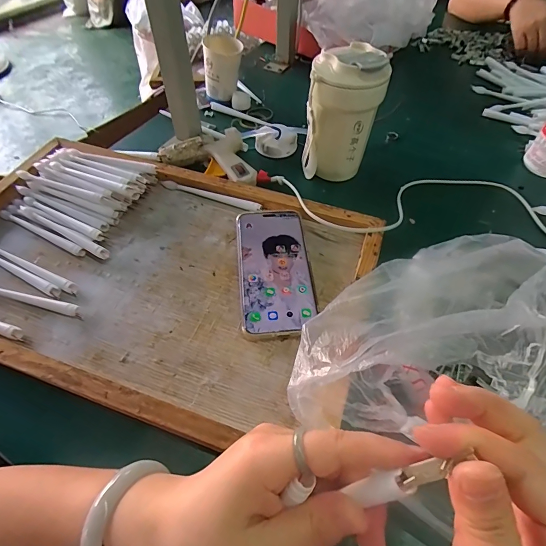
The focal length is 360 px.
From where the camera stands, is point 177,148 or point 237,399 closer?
point 237,399

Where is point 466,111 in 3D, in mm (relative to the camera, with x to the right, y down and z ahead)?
(337, -280, 618)

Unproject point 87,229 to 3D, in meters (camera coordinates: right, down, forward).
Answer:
(-0.213, -0.050, 0.410)

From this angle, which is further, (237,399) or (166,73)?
(166,73)

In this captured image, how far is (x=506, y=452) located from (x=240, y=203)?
1.271 feet

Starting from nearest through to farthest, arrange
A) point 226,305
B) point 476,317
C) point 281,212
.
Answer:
point 476,317 → point 226,305 → point 281,212

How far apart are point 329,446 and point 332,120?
382 millimetres

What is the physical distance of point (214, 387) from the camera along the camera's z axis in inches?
12.83

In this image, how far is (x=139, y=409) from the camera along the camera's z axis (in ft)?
0.97

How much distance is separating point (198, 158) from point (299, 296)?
0.28m

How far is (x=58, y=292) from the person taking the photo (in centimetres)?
37.8

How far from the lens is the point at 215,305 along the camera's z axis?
0.38 meters

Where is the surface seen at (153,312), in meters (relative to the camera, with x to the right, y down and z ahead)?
(-0.125, 0.041, 0.372)

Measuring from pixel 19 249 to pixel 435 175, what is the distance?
1.850ft

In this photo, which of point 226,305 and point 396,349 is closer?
point 396,349

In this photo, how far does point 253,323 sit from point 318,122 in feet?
0.87

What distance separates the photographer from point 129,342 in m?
0.35

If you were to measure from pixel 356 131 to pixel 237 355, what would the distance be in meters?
0.31

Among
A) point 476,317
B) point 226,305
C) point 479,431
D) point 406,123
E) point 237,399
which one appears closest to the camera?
point 479,431

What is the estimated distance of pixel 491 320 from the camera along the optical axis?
0.746ft

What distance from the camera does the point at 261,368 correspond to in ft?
1.10

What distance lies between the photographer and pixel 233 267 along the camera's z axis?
40.7cm

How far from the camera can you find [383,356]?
24.7 centimetres
